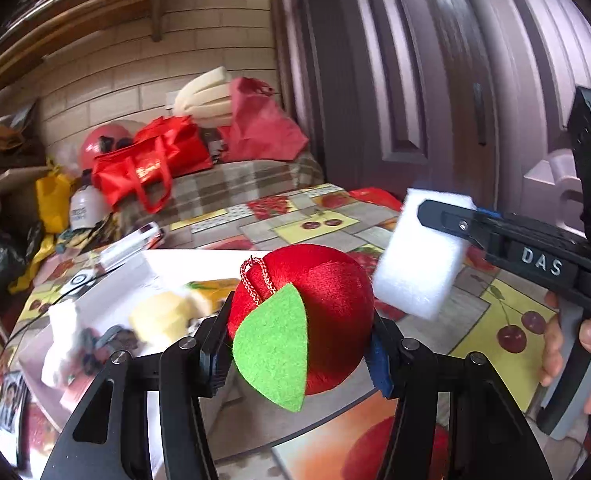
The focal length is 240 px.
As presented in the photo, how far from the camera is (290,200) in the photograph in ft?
2.111

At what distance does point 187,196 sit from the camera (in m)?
0.722

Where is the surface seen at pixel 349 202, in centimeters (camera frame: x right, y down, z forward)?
(14.0, -9.8, 61.8)

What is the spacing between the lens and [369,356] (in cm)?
8.4

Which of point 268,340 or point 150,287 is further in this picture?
point 150,287

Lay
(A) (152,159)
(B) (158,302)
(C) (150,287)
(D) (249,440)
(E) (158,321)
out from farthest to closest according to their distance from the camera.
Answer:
(A) (152,159), (C) (150,287), (B) (158,302), (E) (158,321), (D) (249,440)

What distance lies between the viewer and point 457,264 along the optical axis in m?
0.129

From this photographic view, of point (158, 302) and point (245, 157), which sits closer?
point (158, 302)

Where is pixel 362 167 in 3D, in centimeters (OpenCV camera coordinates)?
(27.6, -30.0, 95.0)

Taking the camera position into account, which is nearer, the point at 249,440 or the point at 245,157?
the point at 249,440

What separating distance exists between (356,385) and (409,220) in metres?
0.133

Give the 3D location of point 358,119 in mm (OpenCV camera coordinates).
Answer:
(255, -491, 875)

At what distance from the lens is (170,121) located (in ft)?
2.218

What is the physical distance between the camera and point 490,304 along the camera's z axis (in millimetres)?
206

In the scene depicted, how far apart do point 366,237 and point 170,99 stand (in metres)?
1.028

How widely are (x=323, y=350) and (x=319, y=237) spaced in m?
0.372

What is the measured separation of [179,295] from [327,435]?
0.188 metres

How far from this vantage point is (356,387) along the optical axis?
6.37 inches

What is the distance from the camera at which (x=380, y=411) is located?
5.40 inches

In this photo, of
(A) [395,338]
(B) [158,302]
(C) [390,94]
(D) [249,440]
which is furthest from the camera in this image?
(C) [390,94]

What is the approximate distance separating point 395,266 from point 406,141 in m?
0.741

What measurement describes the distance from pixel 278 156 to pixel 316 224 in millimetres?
379

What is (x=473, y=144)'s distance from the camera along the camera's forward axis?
40.2 cm
